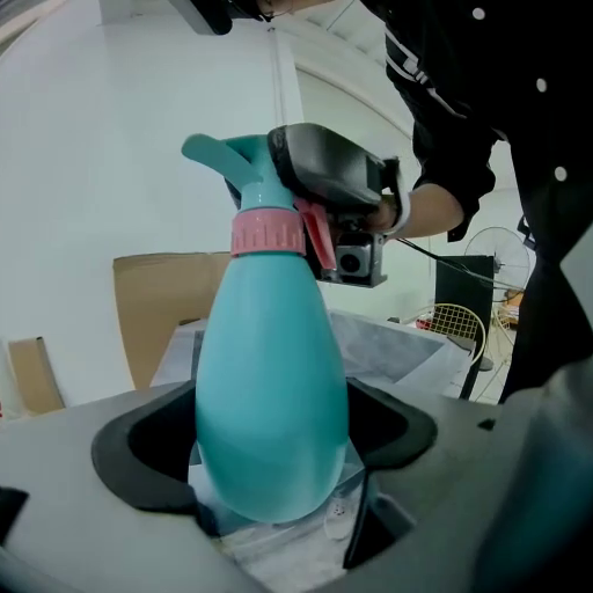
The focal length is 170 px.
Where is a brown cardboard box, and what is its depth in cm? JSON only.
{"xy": [156, 314], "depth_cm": 48.8}
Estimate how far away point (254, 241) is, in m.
0.081
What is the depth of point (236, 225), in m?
0.087
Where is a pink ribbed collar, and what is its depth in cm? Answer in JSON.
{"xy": [269, 233], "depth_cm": 8.1}
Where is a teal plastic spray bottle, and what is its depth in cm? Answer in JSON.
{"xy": [271, 395], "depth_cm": 6.3}
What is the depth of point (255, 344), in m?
0.070
